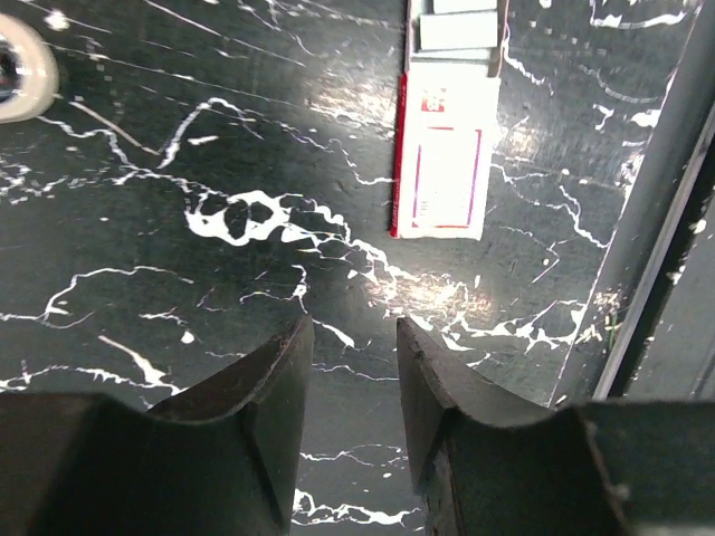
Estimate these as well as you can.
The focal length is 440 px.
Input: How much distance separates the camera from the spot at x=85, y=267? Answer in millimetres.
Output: 190 mm.
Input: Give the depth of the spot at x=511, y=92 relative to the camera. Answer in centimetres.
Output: It's about 19.0 cm away.
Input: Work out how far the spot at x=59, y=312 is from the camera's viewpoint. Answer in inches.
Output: Maybe 7.6 in.
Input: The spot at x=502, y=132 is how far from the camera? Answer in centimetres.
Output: Estimated at 19.5 cm.
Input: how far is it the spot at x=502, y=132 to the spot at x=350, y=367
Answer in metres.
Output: That's roughly 0.133 m.
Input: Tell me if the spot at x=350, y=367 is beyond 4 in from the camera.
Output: Yes
